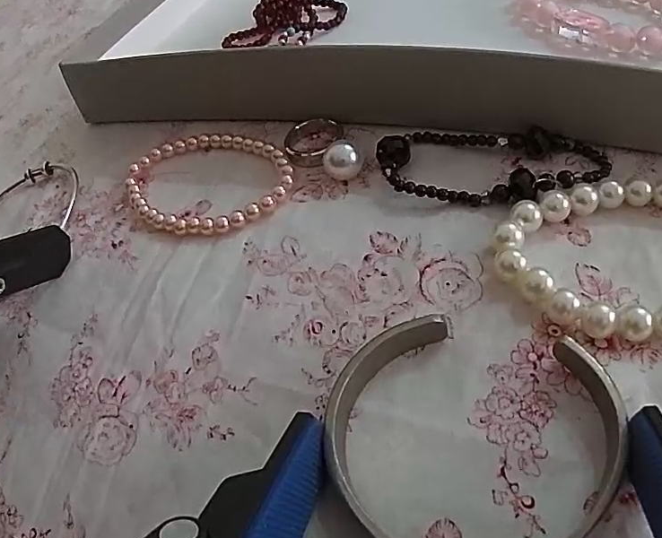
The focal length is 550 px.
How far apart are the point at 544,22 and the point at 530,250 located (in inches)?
5.17

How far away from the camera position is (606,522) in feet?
0.32

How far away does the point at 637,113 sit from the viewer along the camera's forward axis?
149 mm

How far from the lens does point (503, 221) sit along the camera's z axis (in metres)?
0.16

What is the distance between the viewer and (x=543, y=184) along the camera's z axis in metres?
0.15

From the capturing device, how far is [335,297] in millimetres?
153

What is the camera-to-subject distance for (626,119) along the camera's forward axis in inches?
6.02

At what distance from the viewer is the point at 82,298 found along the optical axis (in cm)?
17.7

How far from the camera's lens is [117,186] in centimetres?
21.2

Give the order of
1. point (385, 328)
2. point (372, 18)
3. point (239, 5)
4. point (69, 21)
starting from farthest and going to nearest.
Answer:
point (69, 21), point (239, 5), point (372, 18), point (385, 328)

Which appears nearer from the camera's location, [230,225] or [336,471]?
[336,471]

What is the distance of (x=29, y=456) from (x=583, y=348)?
0.16 metres

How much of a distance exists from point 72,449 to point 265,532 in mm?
86

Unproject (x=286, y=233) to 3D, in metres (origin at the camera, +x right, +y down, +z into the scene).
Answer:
(-0.014, -0.011, 0.173)

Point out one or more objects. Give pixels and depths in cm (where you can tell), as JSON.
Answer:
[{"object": "black bead bracelet", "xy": [498, 164]}, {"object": "white pearl bracelet", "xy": [627, 256]}, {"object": "tray", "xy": [462, 91], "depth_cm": 16.9}, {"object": "wide silver cuff", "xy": [474, 460], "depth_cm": 11.6}, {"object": "loose pearl", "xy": [343, 159], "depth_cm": 17.6}]

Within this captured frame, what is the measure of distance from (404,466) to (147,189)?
0.469ft

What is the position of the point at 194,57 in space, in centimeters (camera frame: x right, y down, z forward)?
(-5.5, -7.7, 19.4)

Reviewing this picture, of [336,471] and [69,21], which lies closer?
[336,471]
